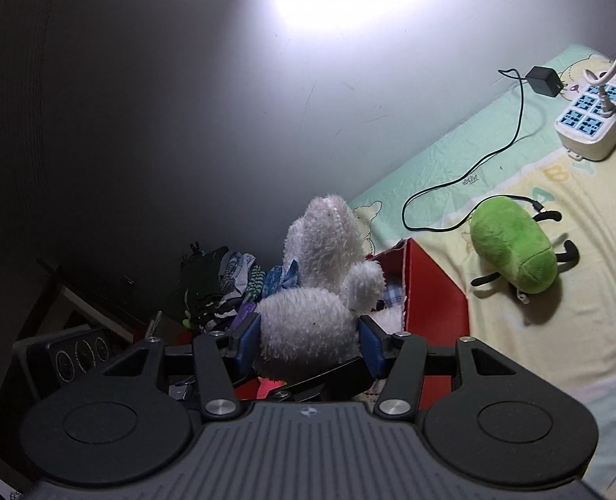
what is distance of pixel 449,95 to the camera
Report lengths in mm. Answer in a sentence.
The camera is separated from pixel 449,95 by 525mm.
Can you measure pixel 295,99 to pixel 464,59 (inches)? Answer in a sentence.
The estimated distance from pixel 464,59 to pixel 295,99 is 15.5in.
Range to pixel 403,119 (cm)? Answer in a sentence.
Looking through the camera, pixel 403,119 is about 60.0cm away.
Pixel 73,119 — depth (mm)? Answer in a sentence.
The camera sees pixel 73,119 at a depth of 805mm.
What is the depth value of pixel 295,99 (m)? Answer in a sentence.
The camera sees pixel 295,99 at a depth of 0.634m.
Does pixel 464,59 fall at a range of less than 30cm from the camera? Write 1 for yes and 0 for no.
0
